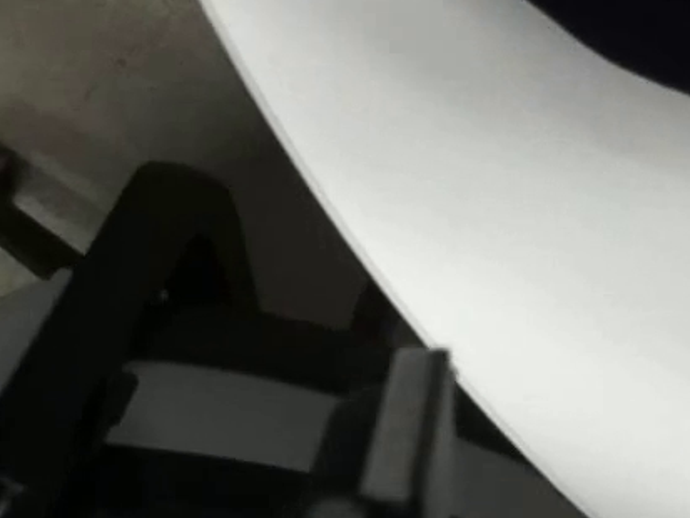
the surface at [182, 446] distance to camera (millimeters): 555
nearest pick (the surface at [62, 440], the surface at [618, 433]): surface at [618, 433]
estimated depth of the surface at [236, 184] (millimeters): 1045
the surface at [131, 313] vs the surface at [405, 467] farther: surface at [131, 313]
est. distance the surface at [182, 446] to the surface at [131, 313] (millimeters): 70
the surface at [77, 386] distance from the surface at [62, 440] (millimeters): 33
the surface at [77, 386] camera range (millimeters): 529
